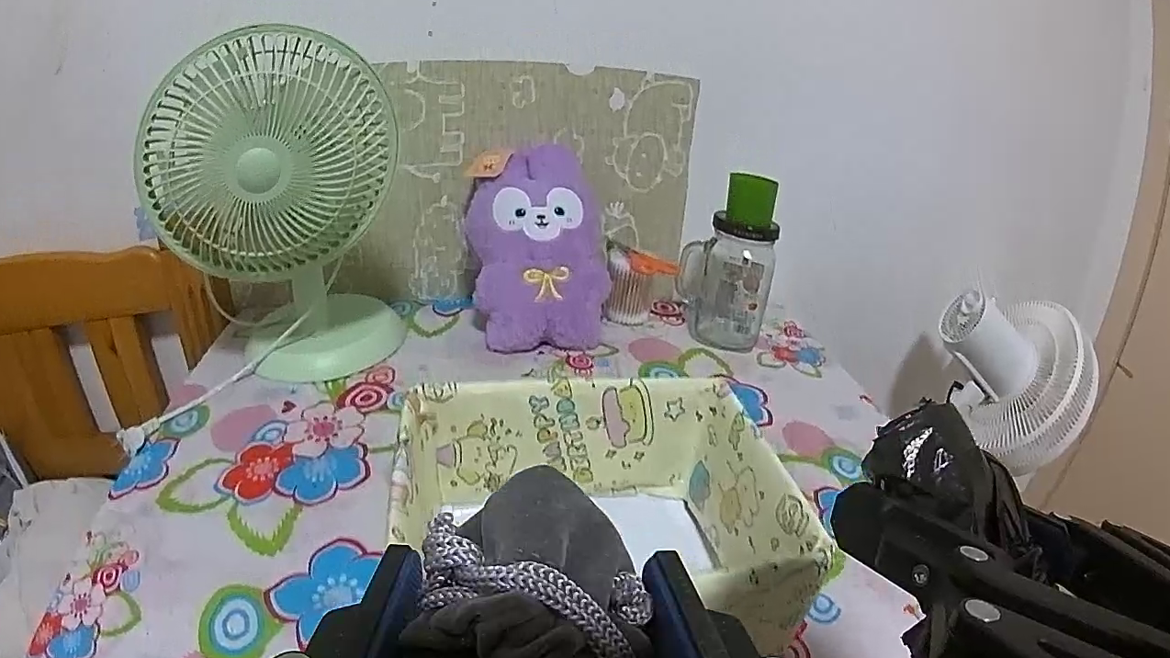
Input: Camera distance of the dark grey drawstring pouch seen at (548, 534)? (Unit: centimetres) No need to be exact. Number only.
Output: 11
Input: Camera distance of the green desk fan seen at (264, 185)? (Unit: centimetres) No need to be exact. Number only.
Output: 36
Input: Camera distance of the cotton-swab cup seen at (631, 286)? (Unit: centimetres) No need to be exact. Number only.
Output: 60
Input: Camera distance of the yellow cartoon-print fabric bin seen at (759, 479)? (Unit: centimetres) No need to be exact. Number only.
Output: 28
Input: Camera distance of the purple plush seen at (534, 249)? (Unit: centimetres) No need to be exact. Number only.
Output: 53
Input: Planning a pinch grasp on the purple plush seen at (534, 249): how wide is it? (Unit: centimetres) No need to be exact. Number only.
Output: 13
